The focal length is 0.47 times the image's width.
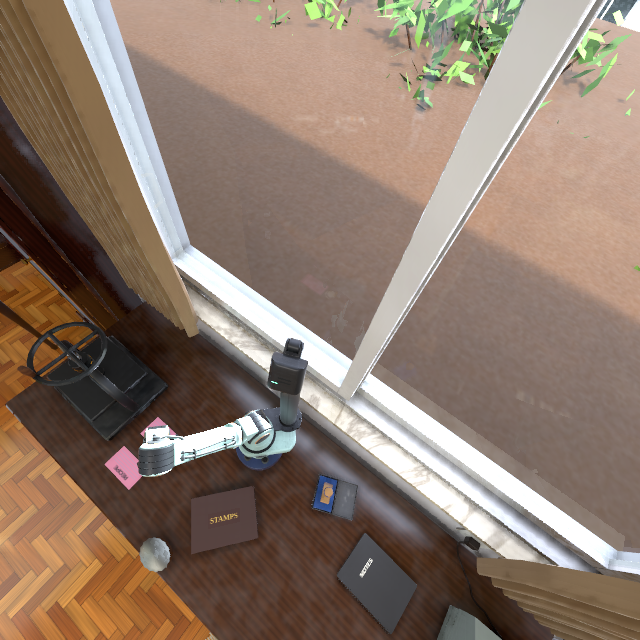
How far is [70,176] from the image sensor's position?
750 millimetres

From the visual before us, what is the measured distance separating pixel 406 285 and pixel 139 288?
98.9 centimetres

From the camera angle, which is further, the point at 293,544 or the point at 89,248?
the point at 89,248

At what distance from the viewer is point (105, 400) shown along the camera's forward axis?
1.087 m

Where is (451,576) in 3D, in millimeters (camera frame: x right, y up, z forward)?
(425, -828, 1034)

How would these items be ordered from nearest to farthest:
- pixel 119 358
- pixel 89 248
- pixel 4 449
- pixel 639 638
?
pixel 639 638, pixel 119 358, pixel 89 248, pixel 4 449

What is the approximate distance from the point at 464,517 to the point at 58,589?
6.152ft

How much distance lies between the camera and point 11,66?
1.877 ft

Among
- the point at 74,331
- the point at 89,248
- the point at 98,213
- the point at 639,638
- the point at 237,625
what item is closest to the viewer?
the point at 639,638

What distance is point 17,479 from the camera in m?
1.706

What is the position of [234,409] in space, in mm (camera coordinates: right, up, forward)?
(-329, -344, 1233)

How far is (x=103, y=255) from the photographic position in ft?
4.497

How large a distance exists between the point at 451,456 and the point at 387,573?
0.434 metres

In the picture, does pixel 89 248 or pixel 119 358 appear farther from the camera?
pixel 89 248

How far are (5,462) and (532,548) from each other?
245.8cm

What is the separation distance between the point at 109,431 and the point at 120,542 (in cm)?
92.7

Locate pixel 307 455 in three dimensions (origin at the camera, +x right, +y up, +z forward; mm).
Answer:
(-46, -497, 1176)

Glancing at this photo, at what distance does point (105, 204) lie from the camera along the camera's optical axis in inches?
28.85

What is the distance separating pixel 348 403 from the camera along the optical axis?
1.047 m

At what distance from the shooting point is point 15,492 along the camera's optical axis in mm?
1676

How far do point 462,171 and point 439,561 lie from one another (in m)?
1.205

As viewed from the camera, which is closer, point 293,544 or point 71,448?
point 293,544

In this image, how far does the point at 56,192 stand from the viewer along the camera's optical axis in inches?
43.00
